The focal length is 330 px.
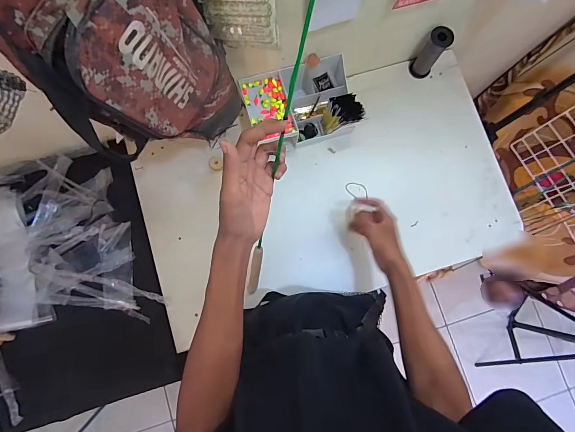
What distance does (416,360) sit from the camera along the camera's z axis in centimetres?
47.1

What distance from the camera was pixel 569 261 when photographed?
1018mm

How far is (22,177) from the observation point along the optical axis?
695 mm

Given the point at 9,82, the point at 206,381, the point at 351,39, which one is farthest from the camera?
the point at 351,39

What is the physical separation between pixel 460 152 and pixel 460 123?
70 mm

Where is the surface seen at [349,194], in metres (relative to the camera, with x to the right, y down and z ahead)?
(0.143, -0.049, 0.747)

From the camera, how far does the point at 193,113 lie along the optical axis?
0.475 m

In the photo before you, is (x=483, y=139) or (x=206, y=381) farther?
(x=483, y=139)

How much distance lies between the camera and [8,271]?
2.171ft

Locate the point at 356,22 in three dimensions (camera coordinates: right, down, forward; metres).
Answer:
(0.129, -0.364, 0.613)

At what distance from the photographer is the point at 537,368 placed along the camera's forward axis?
133.1 centimetres

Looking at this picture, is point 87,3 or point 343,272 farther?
point 343,272

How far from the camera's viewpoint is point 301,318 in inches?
20.47

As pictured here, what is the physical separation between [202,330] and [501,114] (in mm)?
1124

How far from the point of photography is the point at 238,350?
40.8 centimetres

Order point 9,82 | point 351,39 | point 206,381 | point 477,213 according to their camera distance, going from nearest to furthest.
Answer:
point 9,82
point 206,381
point 351,39
point 477,213

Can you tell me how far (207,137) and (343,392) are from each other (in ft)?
1.604

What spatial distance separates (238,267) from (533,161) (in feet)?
3.353

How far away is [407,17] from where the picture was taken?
0.662 m

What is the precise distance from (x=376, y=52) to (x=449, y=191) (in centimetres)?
35.0

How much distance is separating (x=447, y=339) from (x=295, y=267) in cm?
98.5

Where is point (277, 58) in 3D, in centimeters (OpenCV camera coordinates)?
(-2.0, -30.8, 64.0)

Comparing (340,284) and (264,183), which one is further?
(340,284)
